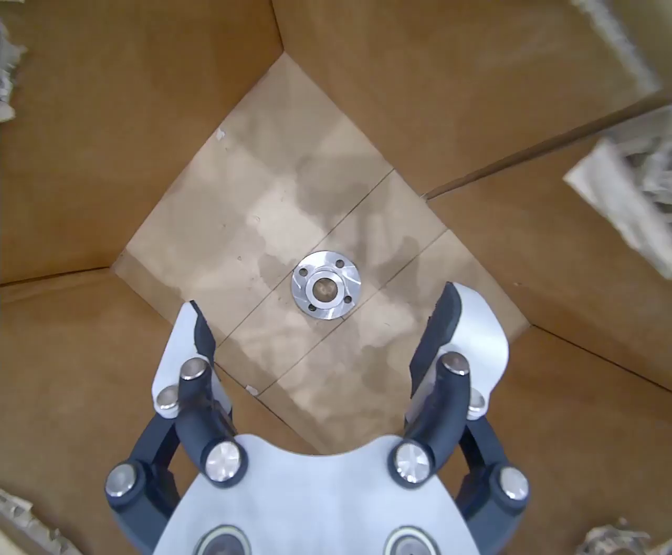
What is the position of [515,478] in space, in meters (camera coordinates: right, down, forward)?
(0.050, 0.054, 0.065)

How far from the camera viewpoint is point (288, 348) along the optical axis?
0.226 metres

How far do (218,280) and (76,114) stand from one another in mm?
139

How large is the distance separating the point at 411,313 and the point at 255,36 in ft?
0.727

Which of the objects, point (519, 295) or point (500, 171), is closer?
point (500, 171)

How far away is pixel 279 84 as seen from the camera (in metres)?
0.182

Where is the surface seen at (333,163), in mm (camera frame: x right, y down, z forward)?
(2, -87, 193)

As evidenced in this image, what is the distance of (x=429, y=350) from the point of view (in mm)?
91

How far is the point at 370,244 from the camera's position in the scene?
205 millimetres

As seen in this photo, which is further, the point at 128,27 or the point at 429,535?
the point at 128,27

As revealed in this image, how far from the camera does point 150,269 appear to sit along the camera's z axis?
0.213 metres

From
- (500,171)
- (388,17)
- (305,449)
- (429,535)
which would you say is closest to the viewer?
(429,535)

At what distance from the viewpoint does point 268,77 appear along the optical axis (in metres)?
0.181

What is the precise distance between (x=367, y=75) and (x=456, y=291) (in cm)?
11.8

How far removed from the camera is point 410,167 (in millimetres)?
173

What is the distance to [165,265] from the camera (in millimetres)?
212

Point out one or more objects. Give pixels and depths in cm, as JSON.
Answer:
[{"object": "round metal flange", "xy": [326, 285], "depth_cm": 21.0}]

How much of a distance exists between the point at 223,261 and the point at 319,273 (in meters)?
0.081
